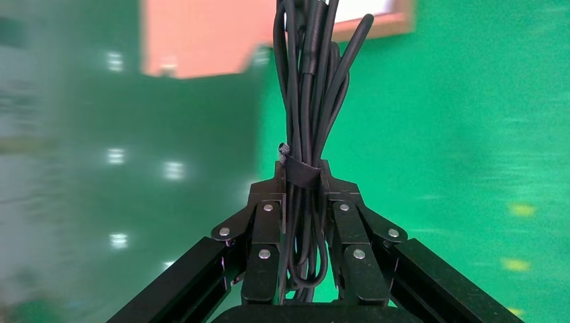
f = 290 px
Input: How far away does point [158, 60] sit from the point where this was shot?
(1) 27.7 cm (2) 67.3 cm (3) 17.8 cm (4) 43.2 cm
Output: (4) 43.2 cm
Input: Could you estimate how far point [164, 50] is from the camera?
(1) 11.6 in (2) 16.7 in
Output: (2) 16.7 in
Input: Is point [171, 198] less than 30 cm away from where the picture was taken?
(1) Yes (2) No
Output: (2) No
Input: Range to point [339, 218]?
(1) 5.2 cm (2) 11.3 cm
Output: (2) 11.3 cm
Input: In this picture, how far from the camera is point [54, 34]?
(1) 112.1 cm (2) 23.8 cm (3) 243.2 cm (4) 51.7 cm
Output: (4) 51.7 cm
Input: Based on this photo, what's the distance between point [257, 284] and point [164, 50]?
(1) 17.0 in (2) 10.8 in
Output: (1) 17.0 in
